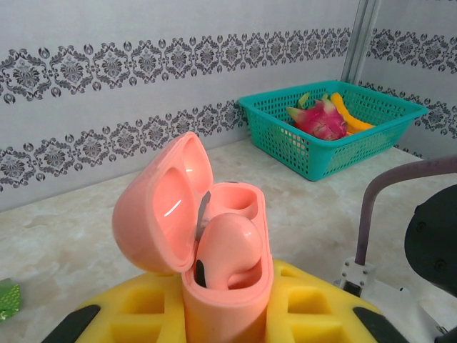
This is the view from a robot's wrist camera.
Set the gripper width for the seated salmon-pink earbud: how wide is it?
0.014 metres.
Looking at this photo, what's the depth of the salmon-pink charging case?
0.059 metres.
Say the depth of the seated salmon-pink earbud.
0.061 metres.
